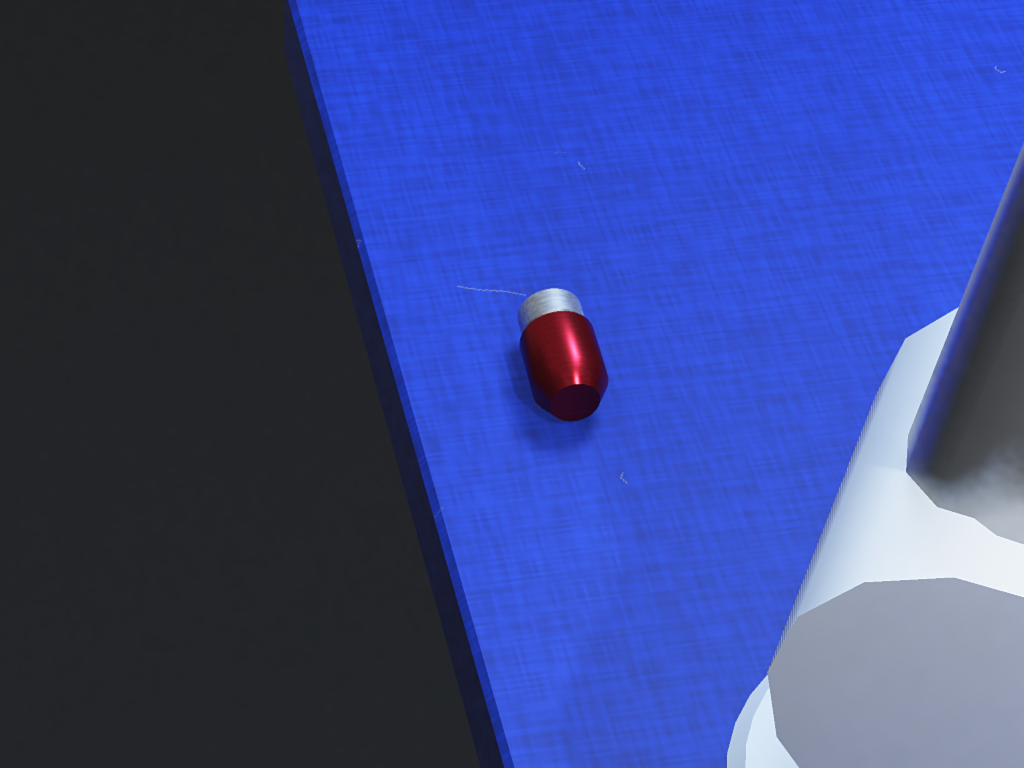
Q1. What distance is point 816,522 from the camera at?
A. 32 in B. 20 in
A1. A

Q2. Give me the depth of the plug at pixel 561,355.
A. 16 in B. 33 in
A2. B

Q3. Depth reading at point 606,713?
A. 30 in B. 15 in
A3. A

Q4. I want to know how far point 224,157 is from the camera.
A. 139 in B. 88 in
A4. B

Q5. I want to know how far point 663,401 is from the camera.
A. 34 in B. 17 in
A5. A

Q6. Which is farther away in this picture, point 762,652 or point 82,200?
A. point 82,200 B. point 762,652
A6. A

Q7. Quick one: depth of point 357,479?
A. 28 in B. 47 in C. 79 in
A7. C

